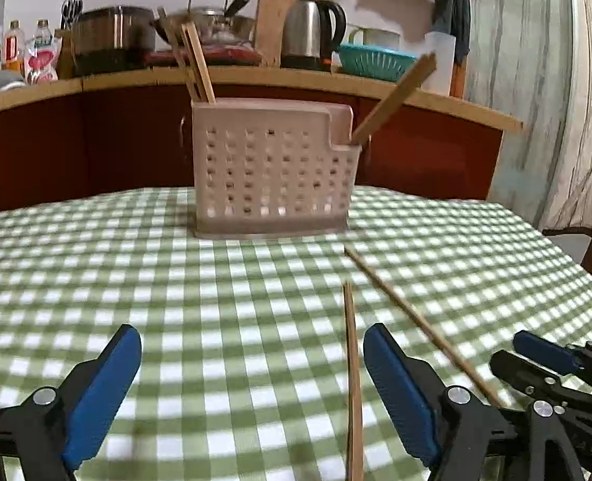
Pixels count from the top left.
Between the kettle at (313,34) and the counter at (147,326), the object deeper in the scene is the kettle.
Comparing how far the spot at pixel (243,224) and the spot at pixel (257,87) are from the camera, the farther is the spot at pixel (257,87).
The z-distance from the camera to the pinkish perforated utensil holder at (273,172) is 32.7 cm.
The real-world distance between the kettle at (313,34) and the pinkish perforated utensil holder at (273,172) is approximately 66.0 cm.
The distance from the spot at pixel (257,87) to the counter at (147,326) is 59.1 cm.
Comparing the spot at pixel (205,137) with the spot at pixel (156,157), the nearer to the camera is the spot at pixel (205,137).
